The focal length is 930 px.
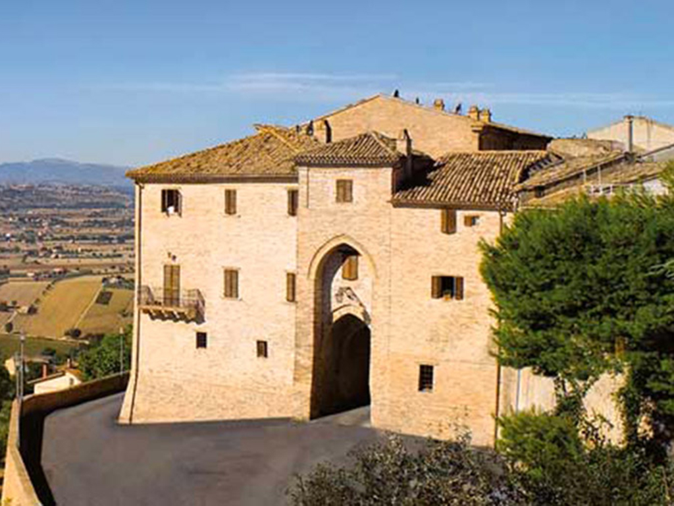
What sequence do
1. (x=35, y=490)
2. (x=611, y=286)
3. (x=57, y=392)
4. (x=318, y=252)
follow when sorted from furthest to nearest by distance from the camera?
(x=57, y=392) > (x=318, y=252) > (x=35, y=490) > (x=611, y=286)

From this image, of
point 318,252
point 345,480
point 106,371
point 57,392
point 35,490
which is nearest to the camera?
point 345,480

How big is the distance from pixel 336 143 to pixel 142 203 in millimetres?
7877

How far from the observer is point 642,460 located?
17.3 meters

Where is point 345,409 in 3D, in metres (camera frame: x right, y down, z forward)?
(0.29, 5.44, 32.25)

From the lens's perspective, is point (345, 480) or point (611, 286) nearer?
point (345, 480)

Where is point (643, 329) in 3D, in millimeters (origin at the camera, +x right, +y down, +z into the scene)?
(5992, 1500, 18109)

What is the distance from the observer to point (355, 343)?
3300 cm

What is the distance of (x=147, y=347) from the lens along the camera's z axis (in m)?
33.4

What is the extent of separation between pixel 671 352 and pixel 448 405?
386 inches

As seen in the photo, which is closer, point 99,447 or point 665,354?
point 665,354

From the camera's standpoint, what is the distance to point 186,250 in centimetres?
3244

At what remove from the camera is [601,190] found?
76.4 ft

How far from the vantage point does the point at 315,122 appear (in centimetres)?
3428

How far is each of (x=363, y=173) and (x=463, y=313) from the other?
5327 mm

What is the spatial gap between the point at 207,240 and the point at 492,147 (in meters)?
10.6

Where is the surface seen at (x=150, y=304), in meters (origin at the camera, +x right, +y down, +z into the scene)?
(-6.63, 1.84, 32.91)

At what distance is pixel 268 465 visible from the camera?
27.0 meters

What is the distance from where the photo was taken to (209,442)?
97.6 feet

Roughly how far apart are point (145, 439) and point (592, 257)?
1776cm

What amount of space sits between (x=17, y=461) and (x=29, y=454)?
322 centimetres

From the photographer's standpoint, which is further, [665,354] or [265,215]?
[265,215]

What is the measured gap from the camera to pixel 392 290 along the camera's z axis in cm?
2859
